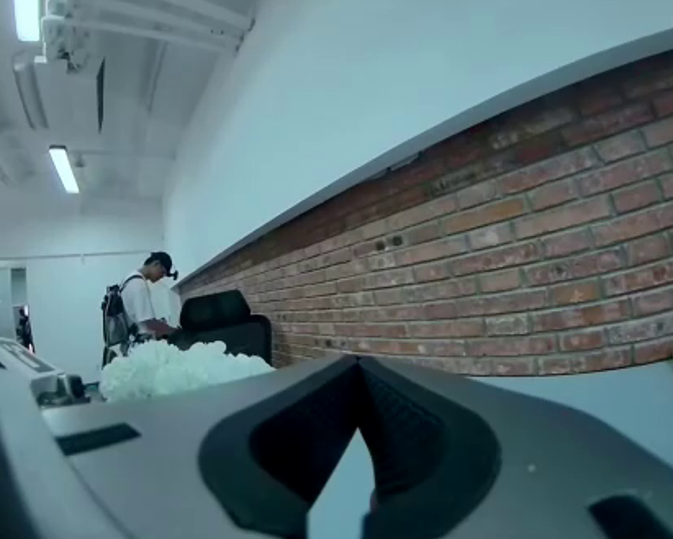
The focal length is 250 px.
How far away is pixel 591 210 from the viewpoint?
0.373m

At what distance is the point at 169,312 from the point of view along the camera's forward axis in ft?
12.468

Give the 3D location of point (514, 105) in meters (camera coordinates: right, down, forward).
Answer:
(0.409, -0.370, 0.408)

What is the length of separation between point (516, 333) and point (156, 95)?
3.235 m

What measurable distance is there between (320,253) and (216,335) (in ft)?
2.236

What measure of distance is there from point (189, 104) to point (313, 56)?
7.195ft

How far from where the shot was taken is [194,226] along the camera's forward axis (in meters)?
2.183

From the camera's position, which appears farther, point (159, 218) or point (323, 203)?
point (159, 218)

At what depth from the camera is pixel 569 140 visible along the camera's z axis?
0.375 m

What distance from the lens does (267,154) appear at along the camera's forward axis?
3.441ft

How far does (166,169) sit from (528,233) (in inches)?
171.91

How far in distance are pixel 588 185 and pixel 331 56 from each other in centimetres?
88.8

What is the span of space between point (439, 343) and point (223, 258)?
6.038ft

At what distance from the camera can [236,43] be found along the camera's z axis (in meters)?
1.273

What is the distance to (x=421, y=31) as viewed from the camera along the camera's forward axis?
17.68 inches

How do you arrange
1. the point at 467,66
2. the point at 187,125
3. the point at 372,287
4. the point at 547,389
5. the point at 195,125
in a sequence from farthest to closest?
the point at 187,125 > the point at 195,125 > the point at 372,287 > the point at 547,389 > the point at 467,66

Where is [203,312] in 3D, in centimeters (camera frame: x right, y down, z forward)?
(-67.6, 22.6, 120.7)

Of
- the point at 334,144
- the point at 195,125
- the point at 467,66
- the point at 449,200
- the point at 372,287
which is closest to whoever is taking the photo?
the point at 467,66

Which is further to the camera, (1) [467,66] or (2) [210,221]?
(2) [210,221]

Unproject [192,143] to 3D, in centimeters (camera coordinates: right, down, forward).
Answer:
(-151.3, -124.7, 218.1)

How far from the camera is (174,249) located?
10.427 ft

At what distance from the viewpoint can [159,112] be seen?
2.086 meters

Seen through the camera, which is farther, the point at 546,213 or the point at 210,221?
the point at 210,221
